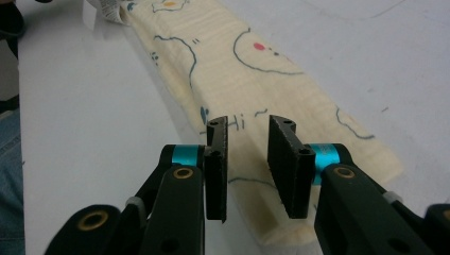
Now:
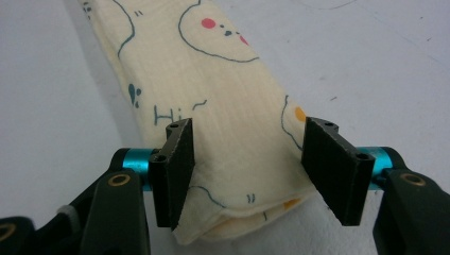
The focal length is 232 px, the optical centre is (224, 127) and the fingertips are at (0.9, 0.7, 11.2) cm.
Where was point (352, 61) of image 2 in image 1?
[403, 67]
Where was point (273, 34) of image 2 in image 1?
[316, 53]
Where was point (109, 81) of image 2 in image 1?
[179, 116]
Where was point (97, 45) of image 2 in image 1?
[164, 86]
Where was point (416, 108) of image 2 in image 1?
out of view
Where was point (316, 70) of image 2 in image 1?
[364, 83]
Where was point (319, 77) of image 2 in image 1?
[368, 89]
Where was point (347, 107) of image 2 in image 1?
[401, 117]
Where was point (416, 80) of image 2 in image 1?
out of view
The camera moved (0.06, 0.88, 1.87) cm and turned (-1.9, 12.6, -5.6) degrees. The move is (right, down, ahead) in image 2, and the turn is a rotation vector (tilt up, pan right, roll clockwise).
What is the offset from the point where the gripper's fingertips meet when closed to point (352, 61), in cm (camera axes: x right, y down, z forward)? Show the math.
Same point in image 1: (403, 67)
Lens distortion: small, but the point shifts too little to triangulate reliably
Depth by eye ≈ 14.3 cm
Right of the camera = (x − centre x) × depth ÷ focal length = (352 − 224) × 14.3 ÷ 232 = 7.9 cm
Down from the camera = (y − centre y) × depth ÷ focal length = (61 − 127) × 14.3 ÷ 232 = -4.1 cm
Offset = (right, down, depth) − fingertips = (7.9, -4.1, 14.3) − (0.9, 0.7, 11.2) = (7.0, -4.8, 3.1) cm
Is that point where the fingertips would close? no
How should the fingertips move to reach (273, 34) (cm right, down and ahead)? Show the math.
Same point in image 1: (316, 53)
Lens distortion: small
With the camera's turn undone = (316, 53) rotated by (1.9, -12.6, 5.6) degrees = (268, 56)
Shift in y = 56 − 34 = 22 px
Pixels from centre = 56 − 127 = -71 px
Depth = (focal length × move down − pixels from centre × move ahead) ÷ shift = (232 × 0.88 − (-71) × 1.87) ÷ 22 = (204.16 − (-132.77)) ÷ 22 = 336.93 ÷ 22 = 15.3 cm
Right of the camera = (x − centre x) × depth ÷ focal length = (273 − 224) × 15.3 ÷ 232 = 3.2 cm
Down from the camera = (y − centre y) × depth ÷ focal length = (34 − 127) × 15.3 ÷ 232 = -6.1 cm
Offset = (right, down, depth) − fingertips = (3.2, -6.1, 15.3) − (0.9, 0.7, 11.2) = (2.3, -6.8, 4.1) cm
Is that point where the fingertips would close? no
